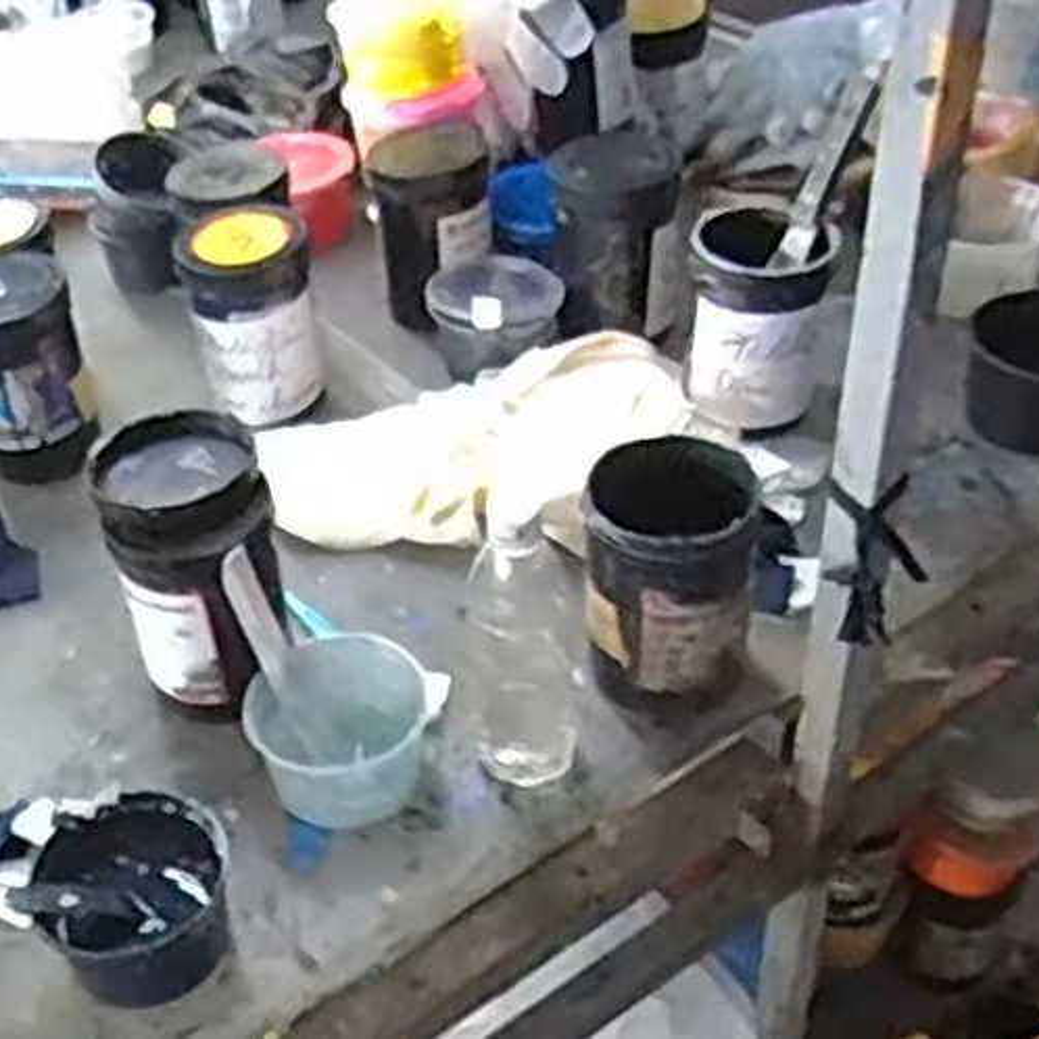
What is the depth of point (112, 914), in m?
0.802
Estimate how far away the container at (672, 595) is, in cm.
91.7
